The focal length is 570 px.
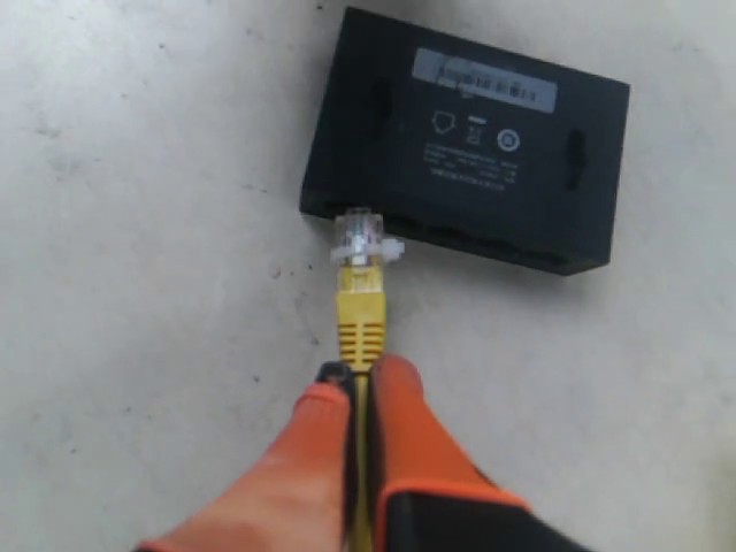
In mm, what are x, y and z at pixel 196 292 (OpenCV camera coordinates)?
(-46, 11, 153)

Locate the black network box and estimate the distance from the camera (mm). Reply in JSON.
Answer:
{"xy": [466, 137], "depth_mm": 147}

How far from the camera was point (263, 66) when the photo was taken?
0.552 feet

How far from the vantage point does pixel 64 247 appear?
0.495 feet

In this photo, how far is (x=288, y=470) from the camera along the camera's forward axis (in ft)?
0.247

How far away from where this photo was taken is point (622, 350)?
166 millimetres

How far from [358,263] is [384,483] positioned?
0.055 meters

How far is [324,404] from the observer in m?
0.095

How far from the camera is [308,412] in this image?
0.303ft

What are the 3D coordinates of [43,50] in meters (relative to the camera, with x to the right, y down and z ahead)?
(-0.091, -0.057, 0.160)

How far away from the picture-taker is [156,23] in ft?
0.546

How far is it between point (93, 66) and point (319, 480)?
140 mm

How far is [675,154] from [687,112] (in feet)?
0.052

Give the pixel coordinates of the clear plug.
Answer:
(359, 235)

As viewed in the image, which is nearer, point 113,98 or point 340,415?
point 340,415

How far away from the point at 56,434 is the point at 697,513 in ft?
0.567

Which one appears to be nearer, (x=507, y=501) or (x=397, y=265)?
(x=507, y=501)

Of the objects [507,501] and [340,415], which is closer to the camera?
[507,501]

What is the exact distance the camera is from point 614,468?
159mm

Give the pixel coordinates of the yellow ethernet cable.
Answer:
(359,309)
